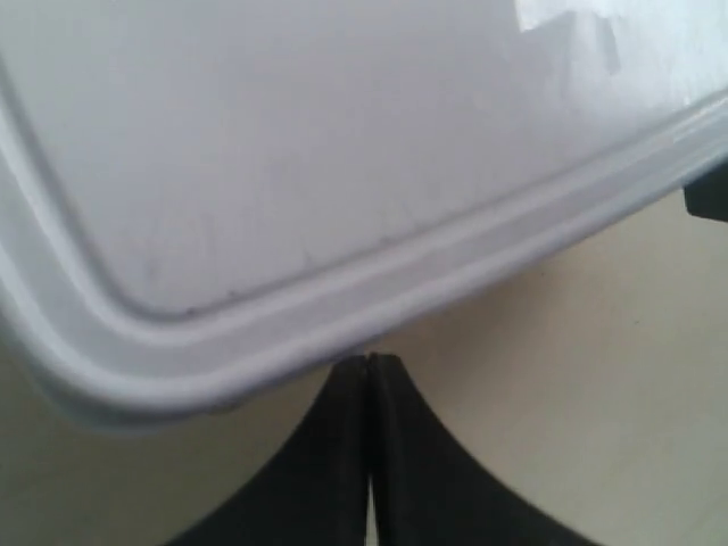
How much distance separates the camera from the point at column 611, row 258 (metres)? 0.206 m
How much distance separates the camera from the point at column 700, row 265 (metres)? 0.225 m
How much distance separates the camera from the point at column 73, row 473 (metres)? 0.138 m
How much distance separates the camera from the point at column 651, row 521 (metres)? 0.212 m
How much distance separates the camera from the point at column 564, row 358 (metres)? 0.198 m
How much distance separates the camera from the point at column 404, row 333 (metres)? 0.174 m
